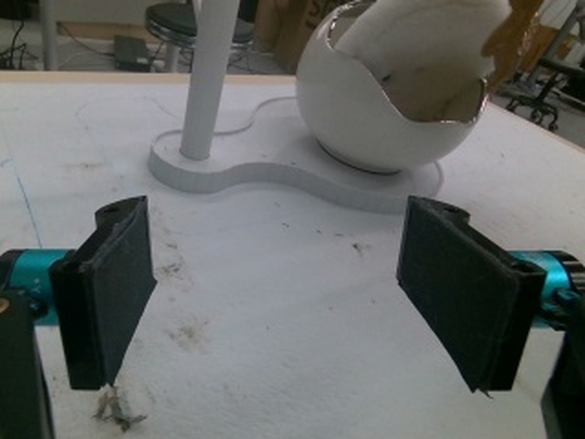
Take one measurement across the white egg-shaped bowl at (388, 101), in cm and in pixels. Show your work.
True span ≈ 14.0 cm
Edge pixels: (297, 86), (485, 86)
Span in the image = 485 − 297 = 188 px
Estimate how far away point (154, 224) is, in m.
0.226
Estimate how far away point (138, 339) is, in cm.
16.7
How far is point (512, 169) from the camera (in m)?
0.431
